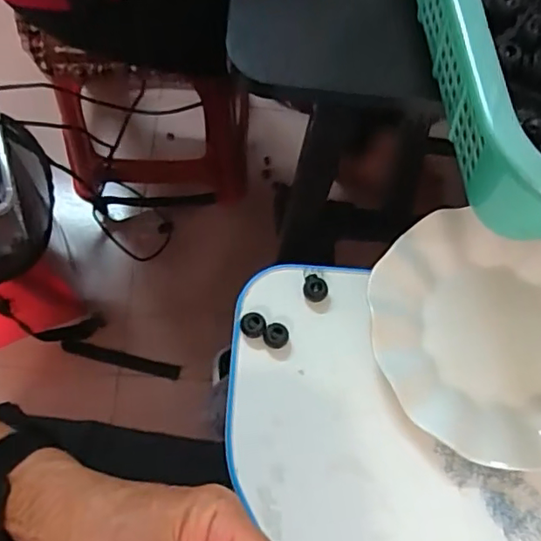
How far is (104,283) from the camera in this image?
47.90 inches

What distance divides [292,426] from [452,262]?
168mm

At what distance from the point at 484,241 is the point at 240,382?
0.694 ft

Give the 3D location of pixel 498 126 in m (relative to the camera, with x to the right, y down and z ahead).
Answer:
(0.099, -0.063, 0.248)

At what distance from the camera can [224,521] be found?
0.862 feet

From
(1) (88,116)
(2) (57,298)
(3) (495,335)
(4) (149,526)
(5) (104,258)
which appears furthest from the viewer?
(5) (104,258)

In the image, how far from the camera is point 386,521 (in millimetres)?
364

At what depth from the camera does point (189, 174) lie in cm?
106.8

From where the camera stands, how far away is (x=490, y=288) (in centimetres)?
42.4

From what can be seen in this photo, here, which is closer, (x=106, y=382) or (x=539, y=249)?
(x=539, y=249)

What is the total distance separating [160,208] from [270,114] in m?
0.31

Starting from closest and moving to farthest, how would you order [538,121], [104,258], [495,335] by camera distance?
1. [538,121]
2. [495,335]
3. [104,258]

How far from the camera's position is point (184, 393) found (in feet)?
3.36

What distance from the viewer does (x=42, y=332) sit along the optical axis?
3.107 ft

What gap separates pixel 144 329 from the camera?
1.06 m

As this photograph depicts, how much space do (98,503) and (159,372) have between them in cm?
78.5

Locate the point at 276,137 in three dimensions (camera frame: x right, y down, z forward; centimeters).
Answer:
(1.2, -28.4, 122.1)

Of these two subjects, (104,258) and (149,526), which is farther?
(104,258)

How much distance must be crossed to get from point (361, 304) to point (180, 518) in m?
0.21

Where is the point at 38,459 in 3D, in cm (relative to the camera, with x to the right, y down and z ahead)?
(-12.0, 9.8, 29.6)

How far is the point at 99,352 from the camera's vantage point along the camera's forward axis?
103.7 centimetres

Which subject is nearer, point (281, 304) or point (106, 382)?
point (281, 304)

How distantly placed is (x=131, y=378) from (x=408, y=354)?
73.7 cm
